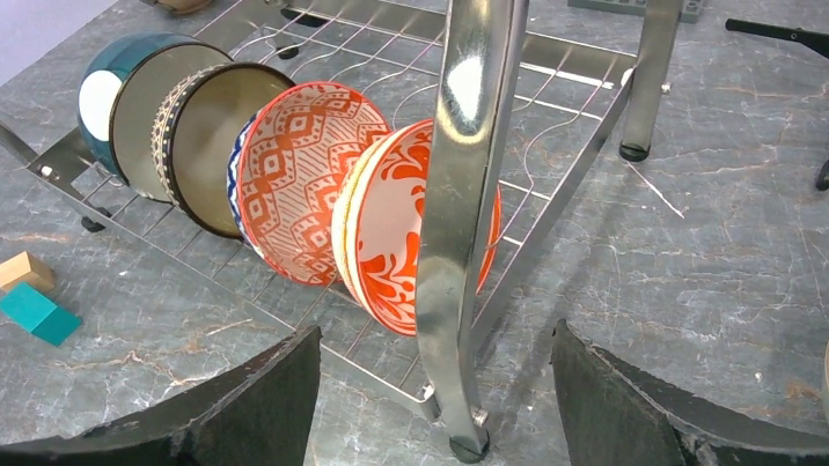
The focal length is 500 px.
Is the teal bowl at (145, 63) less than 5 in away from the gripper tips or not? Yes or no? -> No
